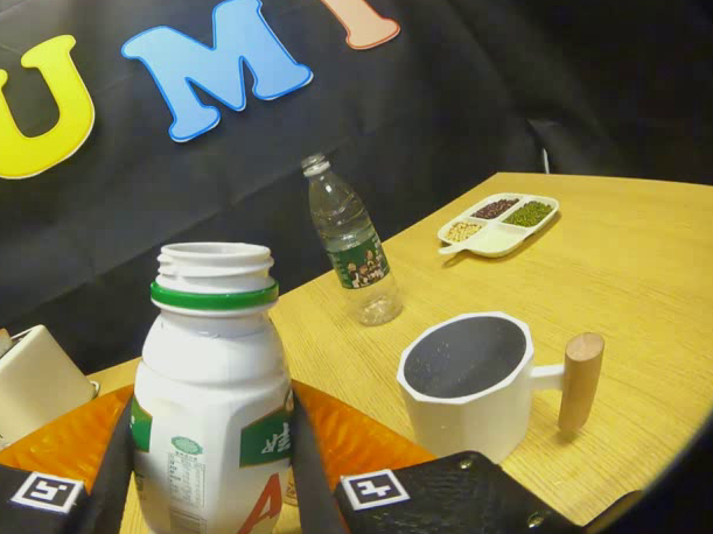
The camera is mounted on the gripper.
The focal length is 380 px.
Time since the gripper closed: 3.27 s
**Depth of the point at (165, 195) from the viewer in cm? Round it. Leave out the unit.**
64

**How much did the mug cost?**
Can't tell from the photo.

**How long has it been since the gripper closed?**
3.27 s

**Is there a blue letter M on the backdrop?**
Yes, there is.

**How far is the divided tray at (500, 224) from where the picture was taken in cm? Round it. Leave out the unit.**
52

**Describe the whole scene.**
A gripper with orange pads holds a white bottle above a light wooden table. On the table are a clear bottle with a green label, a white mug with a wooden handle, and a white divided tray of beans or grains. A black backdrop with large colorful letters hangs behind, and part of a white object shows at the left edge.

